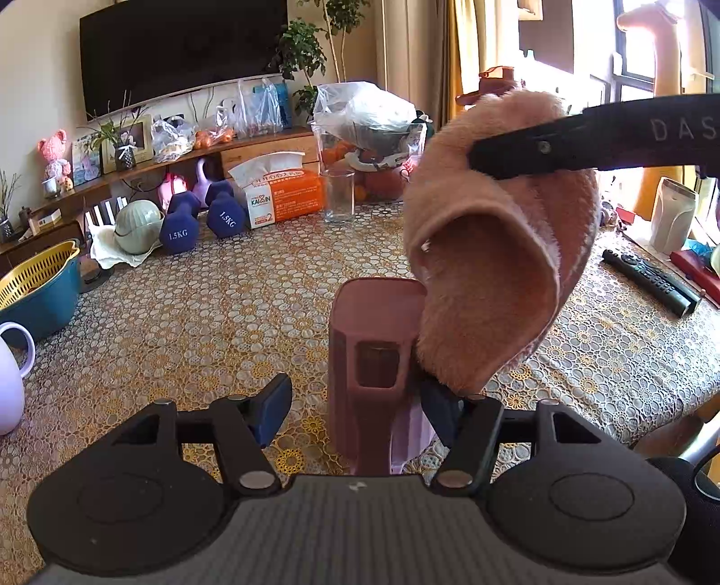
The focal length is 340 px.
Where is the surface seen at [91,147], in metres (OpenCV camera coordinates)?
(-1.505, -0.867, 1.318)

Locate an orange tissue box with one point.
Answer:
[284, 194]

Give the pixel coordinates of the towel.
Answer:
[491, 270]

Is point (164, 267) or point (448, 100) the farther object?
point (448, 100)

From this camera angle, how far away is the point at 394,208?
0.566 metres

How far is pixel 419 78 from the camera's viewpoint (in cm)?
147.1

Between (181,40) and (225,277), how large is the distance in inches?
68.93

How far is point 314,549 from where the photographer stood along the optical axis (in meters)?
0.043

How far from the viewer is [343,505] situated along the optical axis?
0.176 ft

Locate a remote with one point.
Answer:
(648, 281)

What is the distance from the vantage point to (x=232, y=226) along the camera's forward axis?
488 mm

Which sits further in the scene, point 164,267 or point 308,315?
point 164,267

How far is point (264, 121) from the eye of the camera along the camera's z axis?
1570 mm

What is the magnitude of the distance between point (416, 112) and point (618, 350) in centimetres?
58.0

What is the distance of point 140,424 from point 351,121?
20.37 inches

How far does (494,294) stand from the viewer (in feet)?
0.372

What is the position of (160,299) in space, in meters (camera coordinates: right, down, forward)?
(-0.241, -0.001, 0.366)

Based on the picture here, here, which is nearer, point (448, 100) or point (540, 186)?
point (540, 186)

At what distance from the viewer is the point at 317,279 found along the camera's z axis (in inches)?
15.21

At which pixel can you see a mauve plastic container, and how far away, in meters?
(374, 324), 0.153 meters

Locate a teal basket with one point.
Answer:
(36, 288)

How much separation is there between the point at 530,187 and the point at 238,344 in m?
0.271

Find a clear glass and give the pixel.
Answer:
[340, 196]
